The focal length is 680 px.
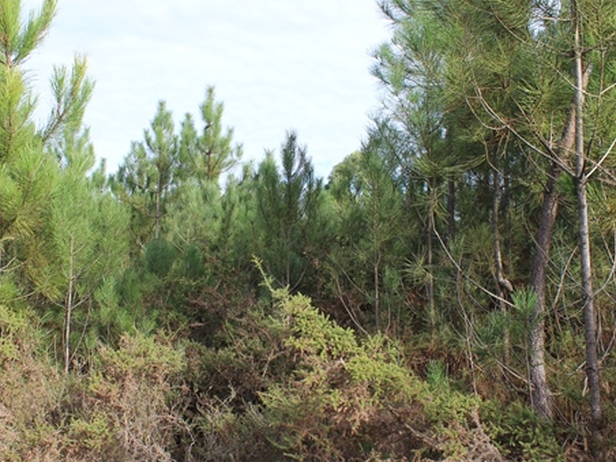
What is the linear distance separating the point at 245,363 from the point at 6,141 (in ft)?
8.20

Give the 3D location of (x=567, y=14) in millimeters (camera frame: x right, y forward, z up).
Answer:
(1462, 4008, 1223)

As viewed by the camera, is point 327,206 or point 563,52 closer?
point 563,52

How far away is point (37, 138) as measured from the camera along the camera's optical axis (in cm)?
528

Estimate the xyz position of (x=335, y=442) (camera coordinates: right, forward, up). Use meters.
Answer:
(0.15, 3.72, -1.15)

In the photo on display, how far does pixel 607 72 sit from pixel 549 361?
69.0 inches

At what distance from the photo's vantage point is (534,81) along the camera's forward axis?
4.08 metres

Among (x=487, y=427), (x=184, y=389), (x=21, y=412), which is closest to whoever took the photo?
(x=487, y=427)

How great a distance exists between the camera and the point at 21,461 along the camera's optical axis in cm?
397

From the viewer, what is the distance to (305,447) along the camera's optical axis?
12.0ft

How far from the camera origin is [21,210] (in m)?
4.89

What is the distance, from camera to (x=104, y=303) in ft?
20.6

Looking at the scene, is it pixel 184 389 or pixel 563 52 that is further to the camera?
pixel 184 389

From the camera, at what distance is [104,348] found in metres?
4.62

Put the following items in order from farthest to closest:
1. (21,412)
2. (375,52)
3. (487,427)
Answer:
(375,52), (21,412), (487,427)

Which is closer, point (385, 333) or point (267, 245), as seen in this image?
point (385, 333)

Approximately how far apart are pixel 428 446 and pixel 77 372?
9.30 feet

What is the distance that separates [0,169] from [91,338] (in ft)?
6.60

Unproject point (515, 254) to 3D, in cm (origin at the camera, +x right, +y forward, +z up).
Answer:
(167, 564, -19)

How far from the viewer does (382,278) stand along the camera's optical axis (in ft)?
20.7

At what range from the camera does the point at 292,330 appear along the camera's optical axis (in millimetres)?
3959

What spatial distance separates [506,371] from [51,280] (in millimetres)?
3637

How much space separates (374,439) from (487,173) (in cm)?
293
